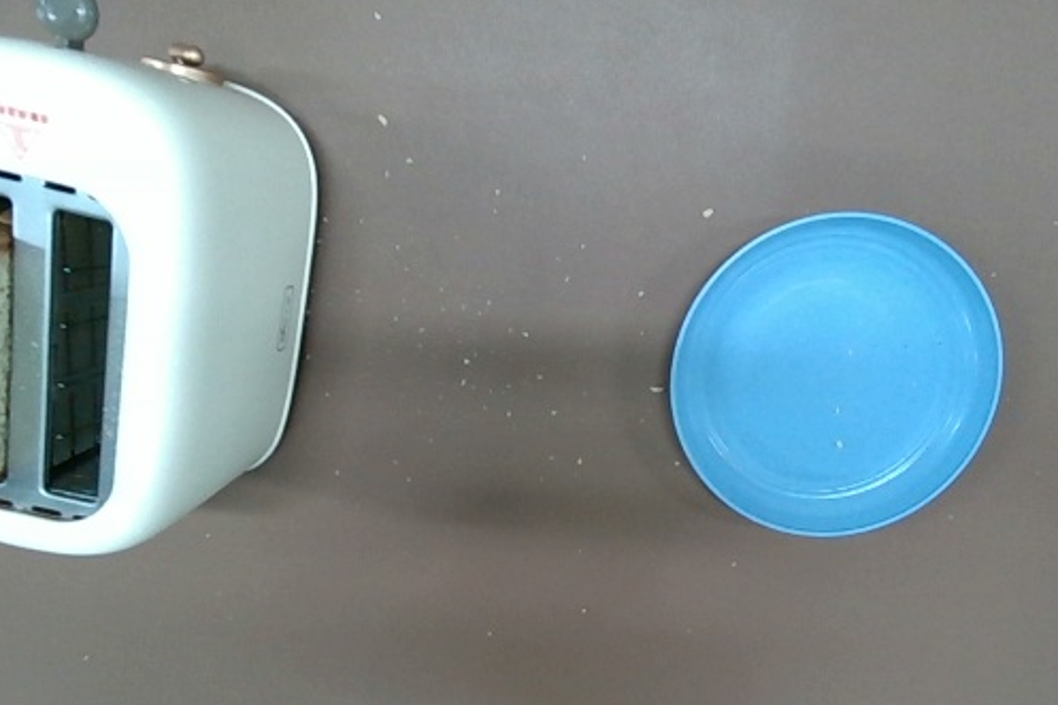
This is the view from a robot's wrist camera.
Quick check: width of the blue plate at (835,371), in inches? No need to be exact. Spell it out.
Eight inches

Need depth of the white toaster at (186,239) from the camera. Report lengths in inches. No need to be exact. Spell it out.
Fourteen inches

